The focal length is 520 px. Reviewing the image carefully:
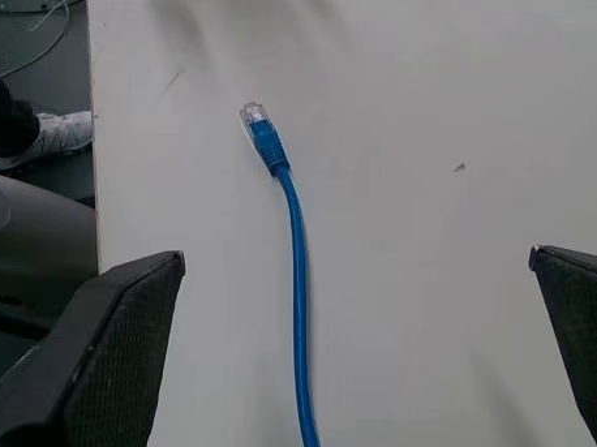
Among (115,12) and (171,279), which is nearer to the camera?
(171,279)

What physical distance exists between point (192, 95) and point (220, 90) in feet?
0.05

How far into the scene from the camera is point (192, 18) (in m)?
0.29

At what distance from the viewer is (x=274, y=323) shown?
7.83 inches

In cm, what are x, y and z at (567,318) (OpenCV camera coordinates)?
(4.8, 1.7, 8.9)

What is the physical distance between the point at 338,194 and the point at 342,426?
0.10 metres

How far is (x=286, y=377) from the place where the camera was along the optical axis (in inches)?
7.40

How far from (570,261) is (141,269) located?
7.6cm

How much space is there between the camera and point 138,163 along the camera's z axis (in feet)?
0.80

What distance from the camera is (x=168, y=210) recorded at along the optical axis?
22.8 cm

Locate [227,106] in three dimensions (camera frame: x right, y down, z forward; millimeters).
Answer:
(-36, -59, 259)

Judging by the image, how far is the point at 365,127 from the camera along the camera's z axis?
247mm

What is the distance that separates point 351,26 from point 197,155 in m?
0.12

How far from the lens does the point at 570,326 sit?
88 millimetres

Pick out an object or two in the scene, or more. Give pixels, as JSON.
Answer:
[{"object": "cord", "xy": [297, 299]}]

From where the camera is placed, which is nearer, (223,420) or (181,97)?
(223,420)

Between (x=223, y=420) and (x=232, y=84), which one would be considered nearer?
(x=223, y=420)

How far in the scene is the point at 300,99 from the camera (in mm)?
258
